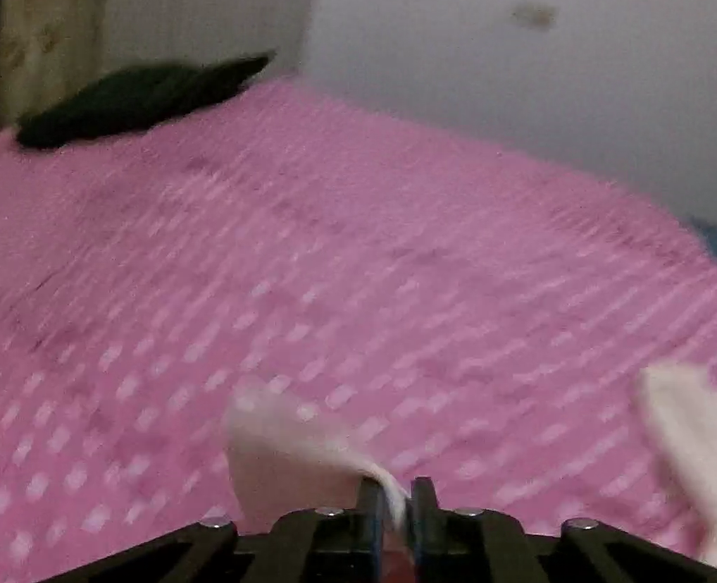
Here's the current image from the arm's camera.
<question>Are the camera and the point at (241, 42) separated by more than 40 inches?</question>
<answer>yes</answer>
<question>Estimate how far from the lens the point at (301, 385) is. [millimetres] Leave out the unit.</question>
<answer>284</answer>
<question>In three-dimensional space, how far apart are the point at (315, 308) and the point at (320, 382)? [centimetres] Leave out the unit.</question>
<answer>8.9</answer>
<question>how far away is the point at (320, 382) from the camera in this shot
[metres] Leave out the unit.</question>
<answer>0.286</answer>
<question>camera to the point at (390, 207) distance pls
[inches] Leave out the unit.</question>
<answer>22.1</answer>
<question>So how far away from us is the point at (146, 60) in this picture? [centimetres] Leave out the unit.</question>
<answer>176.2</answer>
